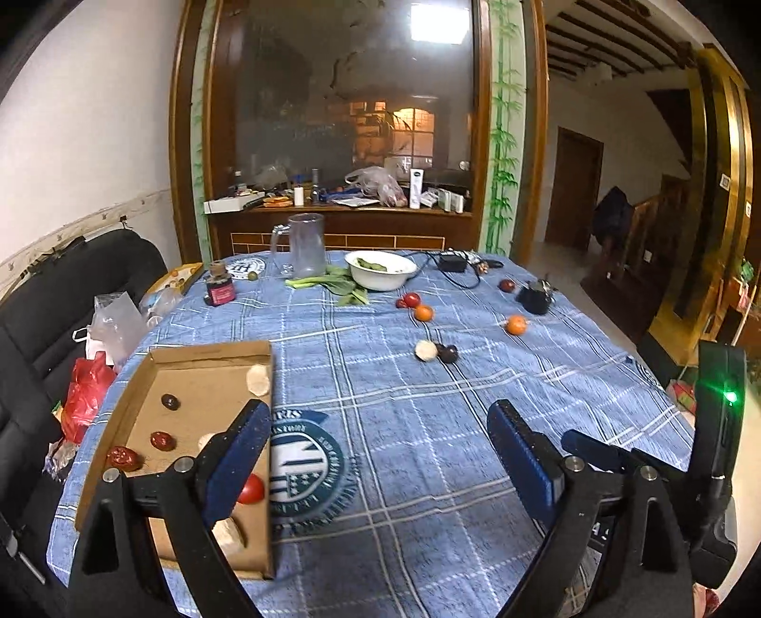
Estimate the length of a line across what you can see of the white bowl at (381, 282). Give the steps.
Actual size ≈ 13.6 cm
Edge pixels: (350, 270), (415, 270)
Size in pixels = 415 - 350 = 65 px
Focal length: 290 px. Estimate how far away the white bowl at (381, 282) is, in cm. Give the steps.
Depth = focal length * actual size / size in pixels = 290 * 13.6 / 65 = 60.7 cm
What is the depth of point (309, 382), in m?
0.366
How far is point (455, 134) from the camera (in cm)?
104.9
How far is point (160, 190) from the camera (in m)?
1.220
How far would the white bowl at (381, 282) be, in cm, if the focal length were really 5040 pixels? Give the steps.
Depth = focal length * actual size / size in pixels = 5040 * 13.6 / 65 = 1054.5 cm
